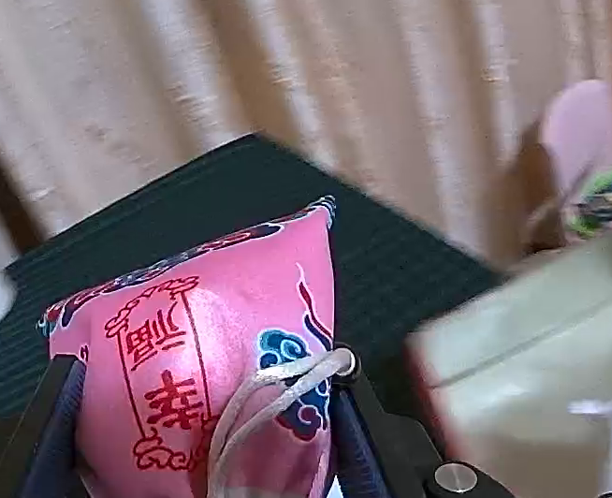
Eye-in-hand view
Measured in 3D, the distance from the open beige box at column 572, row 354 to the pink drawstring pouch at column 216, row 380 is 26.7 centimeters.
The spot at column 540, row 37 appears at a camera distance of 99.3 centimeters.
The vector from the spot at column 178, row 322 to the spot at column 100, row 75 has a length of 71.5 centimeters.
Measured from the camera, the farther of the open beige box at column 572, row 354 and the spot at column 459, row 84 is the spot at column 459, row 84.
